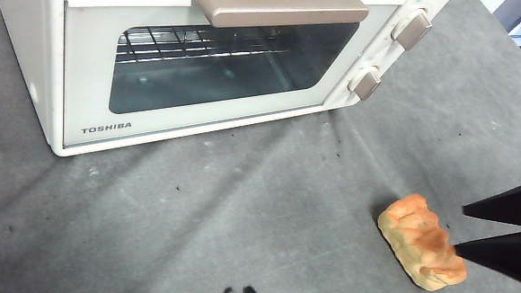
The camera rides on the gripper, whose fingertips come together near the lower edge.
the handle at 232,7 from gripper fingertips ... 18.2 cm
the lumpy golden-orange bread at 410,227 from gripper fingertips ... 35.9 cm
